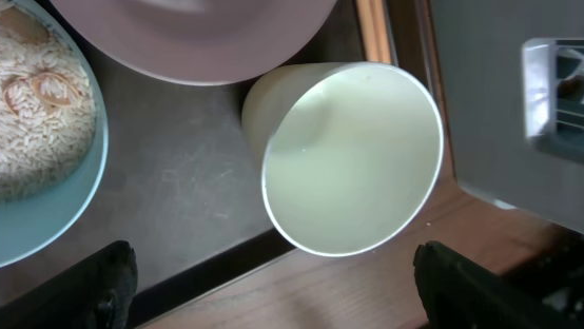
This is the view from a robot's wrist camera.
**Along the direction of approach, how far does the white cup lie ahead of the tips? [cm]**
Around 10.2 cm forward.

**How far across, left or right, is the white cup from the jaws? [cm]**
Close to 3.7 cm to the right.

